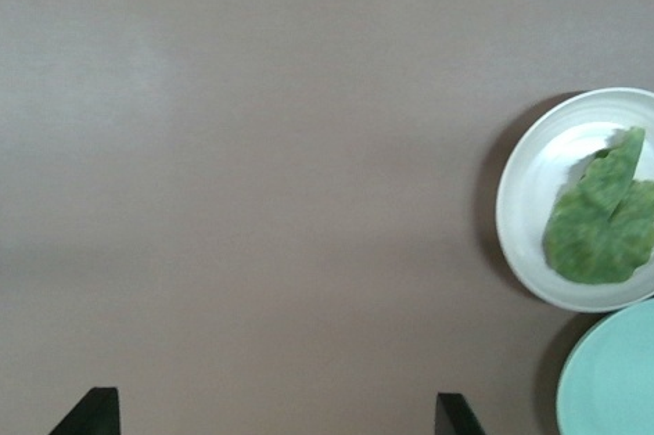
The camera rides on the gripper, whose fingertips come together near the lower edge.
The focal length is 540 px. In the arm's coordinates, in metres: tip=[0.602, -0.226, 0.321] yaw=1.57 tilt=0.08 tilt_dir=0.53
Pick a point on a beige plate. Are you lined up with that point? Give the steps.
Beige plate: at (531, 189)
Where the gripper would land: (286, 227)
Gap right in the picture ≈ 0.221 m
Gap up in the picture ≈ 0.031 m
Picture right, in the arm's axes = (cos(yaw), sin(yaw)) = (cos(1.57), sin(1.57)) = (0.001, 1.000)
Picture up, in the arm's axes = (-sin(yaw), cos(yaw)) = (-1.000, 0.001)
Move = gap right * picture right + gap up * picture up = 0.221 * (0.001, 1.000) + 0.031 * (-1.000, 0.001) = (-0.031, 0.221) m
Goal = tip + move = (0.602, -0.226) + (-0.031, 0.221) = (0.571, -0.005) m
Length of the move = sqrt((-0.031)^2 + 0.221^2) = 0.223 m
Lined up (within 0.02 m)? 0.223 >= 0.02, so no
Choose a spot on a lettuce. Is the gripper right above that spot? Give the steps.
Lettuce: at (602, 225)
Where the gripper would land: (286, 227)
Gap right in the picture ≈ 0.283 m
Gap up in the picture ≈ -0.002 m
Picture right, in the arm's axes = (cos(yaw), sin(yaw)) = (cos(1.57), sin(1.57)) = (0.001, 1.000)
Picture up, in the arm's axes = (-sin(yaw), cos(yaw)) = (-1.000, 0.001)
Move = gap right * picture right + gap up * picture up = 0.283 * (0.001, 1.000) + (-0.002) * (-1.000, 0.001) = (0.002, 0.283) m
Goal = tip + move = (0.602, -0.226) + (0.002, 0.283) = (0.604, 0.057) m
Length of the move = sqrt(0.002^2 + 0.283^2) = 0.283 m
Lined up (within 0.02 m)? 0.283 >= 0.02, so no
